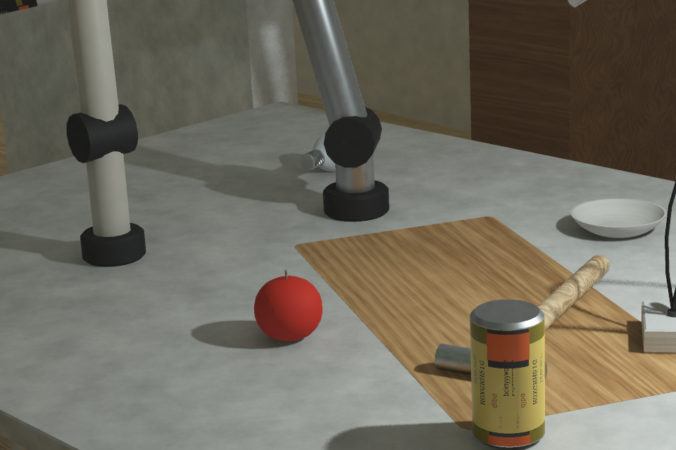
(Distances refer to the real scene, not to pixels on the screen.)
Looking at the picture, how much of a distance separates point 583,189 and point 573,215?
193 millimetres

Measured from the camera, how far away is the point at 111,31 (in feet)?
9.790

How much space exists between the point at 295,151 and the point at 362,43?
3615 millimetres

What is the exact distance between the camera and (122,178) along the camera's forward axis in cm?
187.4

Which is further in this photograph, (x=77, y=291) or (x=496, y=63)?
(x=496, y=63)

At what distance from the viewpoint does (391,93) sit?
19.219ft

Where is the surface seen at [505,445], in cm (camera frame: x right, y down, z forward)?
(14.9, 19.7, 135.7)

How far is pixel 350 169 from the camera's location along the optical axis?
2.000 metres

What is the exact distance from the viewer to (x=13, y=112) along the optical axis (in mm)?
3327

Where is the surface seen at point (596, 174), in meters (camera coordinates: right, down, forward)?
(0.367, -0.072, 2.159)

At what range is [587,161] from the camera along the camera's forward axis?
11.183 ft

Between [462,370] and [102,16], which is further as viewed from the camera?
[102,16]

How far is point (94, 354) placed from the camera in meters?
1.620

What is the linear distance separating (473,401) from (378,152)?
0.996 m

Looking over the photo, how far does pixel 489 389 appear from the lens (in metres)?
1.346

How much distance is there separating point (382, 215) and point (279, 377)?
52.3 cm

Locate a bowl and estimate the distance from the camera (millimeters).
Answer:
(618, 216), 1954 millimeters

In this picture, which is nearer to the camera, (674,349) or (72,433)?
(72,433)
